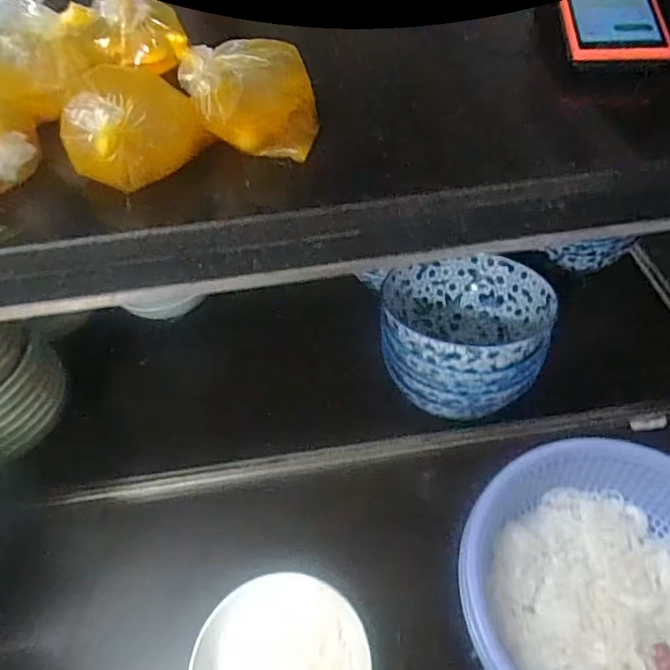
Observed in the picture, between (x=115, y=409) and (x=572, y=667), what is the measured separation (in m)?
0.63

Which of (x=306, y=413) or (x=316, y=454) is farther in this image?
(x=306, y=413)

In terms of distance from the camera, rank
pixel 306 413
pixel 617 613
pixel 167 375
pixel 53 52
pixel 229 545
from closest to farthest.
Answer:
pixel 53 52
pixel 617 613
pixel 229 545
pixel 167 375
pixel 306 413

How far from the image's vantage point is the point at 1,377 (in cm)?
63.9

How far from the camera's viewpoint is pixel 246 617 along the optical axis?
582 mm

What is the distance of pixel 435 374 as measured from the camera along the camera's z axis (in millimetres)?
641

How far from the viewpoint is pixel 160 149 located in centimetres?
43.9

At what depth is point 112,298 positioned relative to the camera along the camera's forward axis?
470mm

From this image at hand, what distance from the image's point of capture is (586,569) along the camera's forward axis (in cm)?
59.2

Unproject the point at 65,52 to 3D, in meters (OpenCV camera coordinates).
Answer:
(-0.233, -0.244, 0.489)

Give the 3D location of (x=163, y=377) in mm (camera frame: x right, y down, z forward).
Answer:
(-260, 64, 855)

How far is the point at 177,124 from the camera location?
1.456ft

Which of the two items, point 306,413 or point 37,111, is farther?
point 306,413

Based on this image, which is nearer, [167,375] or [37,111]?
[37,111]

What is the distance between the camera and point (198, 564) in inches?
29.41

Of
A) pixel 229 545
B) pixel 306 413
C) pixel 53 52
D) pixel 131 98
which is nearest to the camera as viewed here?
pixel 131 98

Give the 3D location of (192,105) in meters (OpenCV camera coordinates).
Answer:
(-0.113, -0.183, 0.451)

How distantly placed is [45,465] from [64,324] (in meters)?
0.18

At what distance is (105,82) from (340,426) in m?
0.69

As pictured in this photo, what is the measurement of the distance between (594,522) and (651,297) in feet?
1.40

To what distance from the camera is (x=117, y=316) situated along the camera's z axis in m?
0.82

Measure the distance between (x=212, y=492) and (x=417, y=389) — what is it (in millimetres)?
312

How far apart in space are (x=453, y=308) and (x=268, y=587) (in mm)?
408
